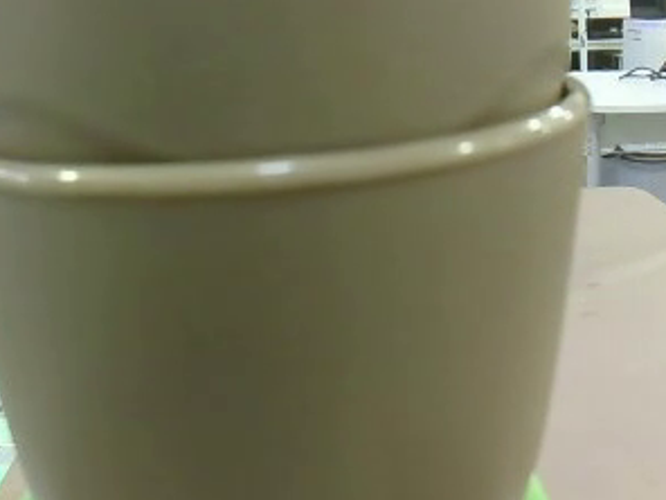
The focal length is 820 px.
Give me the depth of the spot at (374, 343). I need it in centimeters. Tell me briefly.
Close to 6.8 cm.
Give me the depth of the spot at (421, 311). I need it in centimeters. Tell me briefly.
Close to 6.9 cm.
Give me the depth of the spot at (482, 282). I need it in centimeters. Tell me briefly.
Close to 7.1 cm.
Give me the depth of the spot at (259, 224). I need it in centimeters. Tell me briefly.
Close to 6.1 cm.
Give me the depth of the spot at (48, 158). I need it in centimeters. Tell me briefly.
Close to 6.3 cm.
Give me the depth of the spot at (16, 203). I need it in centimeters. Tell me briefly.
Close to 6.4 cm.
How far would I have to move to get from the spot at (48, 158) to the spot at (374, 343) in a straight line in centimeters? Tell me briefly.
~3.1 cm
